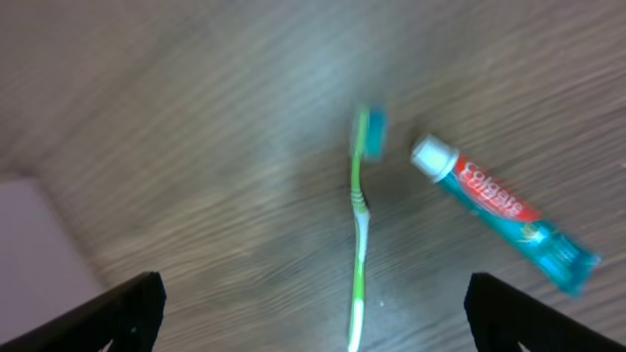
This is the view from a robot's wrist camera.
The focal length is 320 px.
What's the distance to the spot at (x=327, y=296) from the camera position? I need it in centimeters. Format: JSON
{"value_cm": 25.1}
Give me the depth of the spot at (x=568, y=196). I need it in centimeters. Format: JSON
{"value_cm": 21.6}
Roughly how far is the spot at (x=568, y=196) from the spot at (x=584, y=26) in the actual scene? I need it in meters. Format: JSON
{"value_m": 0.110}
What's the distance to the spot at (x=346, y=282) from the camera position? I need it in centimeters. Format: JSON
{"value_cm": 24.6}
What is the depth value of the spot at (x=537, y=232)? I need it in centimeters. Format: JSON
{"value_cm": 20.8}
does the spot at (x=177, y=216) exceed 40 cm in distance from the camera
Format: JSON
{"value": false}
